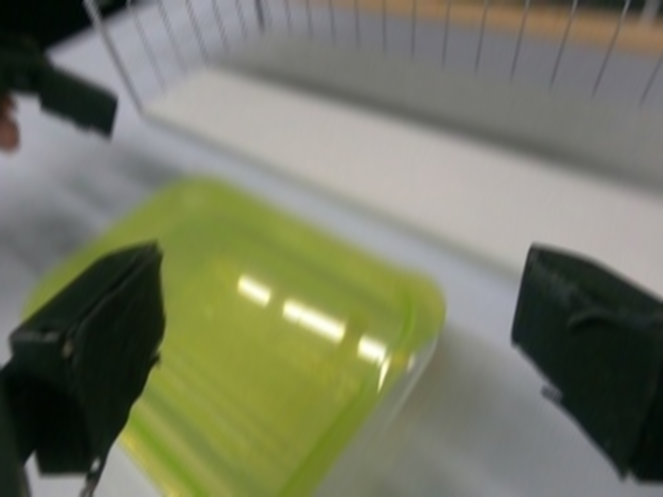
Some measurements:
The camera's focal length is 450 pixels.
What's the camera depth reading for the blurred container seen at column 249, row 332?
Approx. 22.6 cm.
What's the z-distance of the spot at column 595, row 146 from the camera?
Approx. 27.3 cm.
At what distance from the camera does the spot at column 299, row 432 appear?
Approx. 19.2 cm.
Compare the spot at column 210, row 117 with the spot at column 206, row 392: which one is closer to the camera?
The spot at column 206, row 392.
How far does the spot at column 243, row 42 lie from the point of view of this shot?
Approx. 41.5 cm.
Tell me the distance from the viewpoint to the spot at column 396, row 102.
Approx. 32.3 cm.
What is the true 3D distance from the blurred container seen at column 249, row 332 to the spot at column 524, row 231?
Approx. 14.9 cm.
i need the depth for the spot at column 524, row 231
Approx. 23.6 cm.
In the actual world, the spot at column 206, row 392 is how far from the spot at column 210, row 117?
Approx. 21.6 cm.
